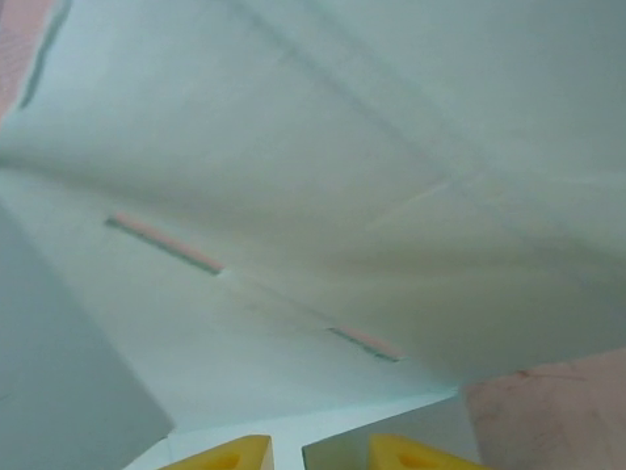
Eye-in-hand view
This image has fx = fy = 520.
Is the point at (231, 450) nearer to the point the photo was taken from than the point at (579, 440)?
Yes
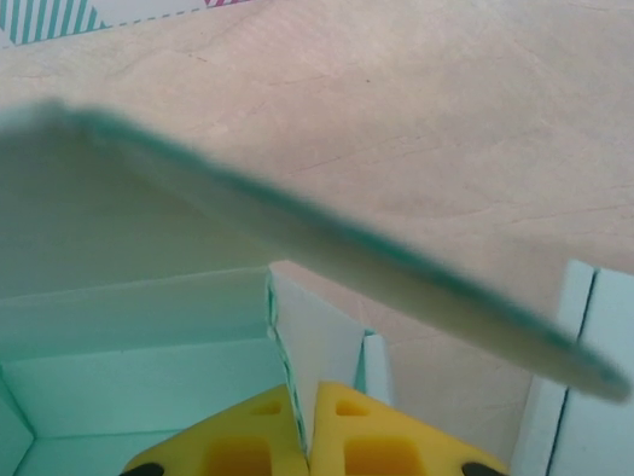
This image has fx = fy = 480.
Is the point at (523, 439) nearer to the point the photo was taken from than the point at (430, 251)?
Yes
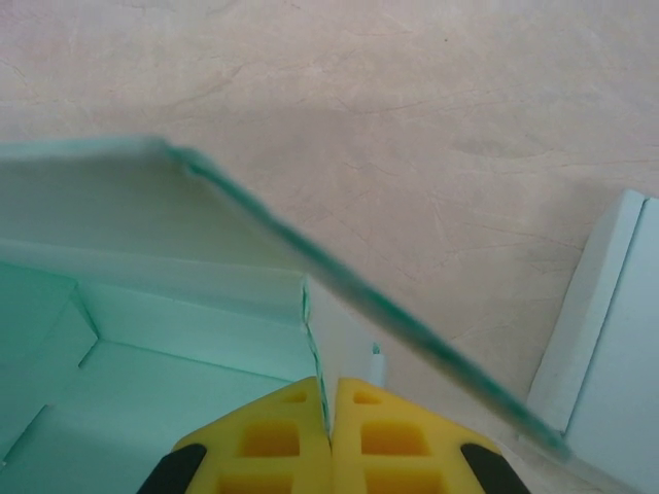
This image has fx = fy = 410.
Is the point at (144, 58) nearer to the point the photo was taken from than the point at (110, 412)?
No
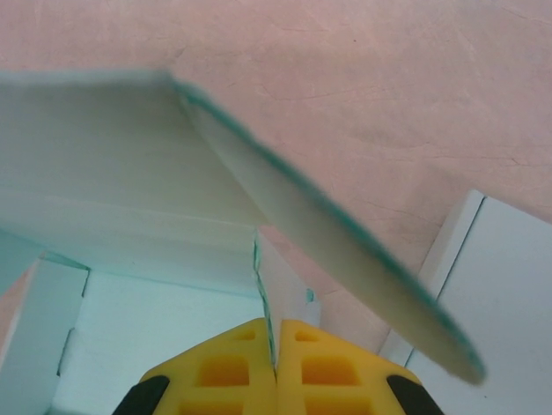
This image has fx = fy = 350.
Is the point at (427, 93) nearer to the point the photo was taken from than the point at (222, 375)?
No
